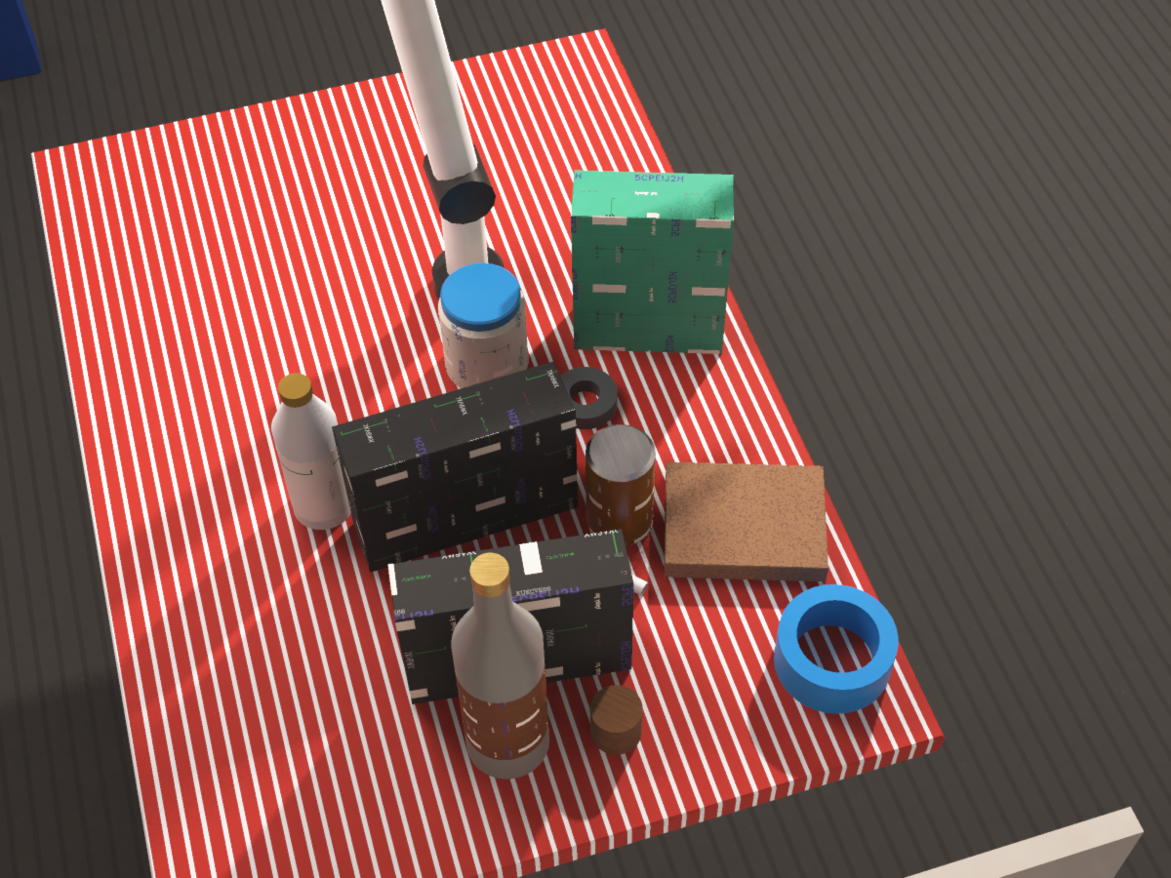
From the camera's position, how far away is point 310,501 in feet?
5.358

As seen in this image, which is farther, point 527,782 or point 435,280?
point 435,280

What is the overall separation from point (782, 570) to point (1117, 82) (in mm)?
1874

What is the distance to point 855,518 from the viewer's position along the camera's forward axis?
2562 millimetres

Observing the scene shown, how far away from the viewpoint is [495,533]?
1.668 metres

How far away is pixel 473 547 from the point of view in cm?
166.0

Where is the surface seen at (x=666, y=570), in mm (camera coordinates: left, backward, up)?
(-79, -1626, -127)

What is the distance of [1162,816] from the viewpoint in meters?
2.277

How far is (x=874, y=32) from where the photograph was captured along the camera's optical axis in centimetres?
320.6

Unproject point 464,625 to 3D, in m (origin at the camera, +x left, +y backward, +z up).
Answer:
(0.098, -1.361, -0.151)

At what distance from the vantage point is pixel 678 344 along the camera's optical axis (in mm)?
1789

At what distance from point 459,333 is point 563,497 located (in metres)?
0.197

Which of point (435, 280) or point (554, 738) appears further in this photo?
point (435, 280)

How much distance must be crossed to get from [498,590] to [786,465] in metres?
0.481

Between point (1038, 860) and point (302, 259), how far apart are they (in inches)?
42.00

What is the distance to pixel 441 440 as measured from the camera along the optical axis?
1534 mm

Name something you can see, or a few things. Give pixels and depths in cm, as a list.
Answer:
- box (545,583): 145.2 cm
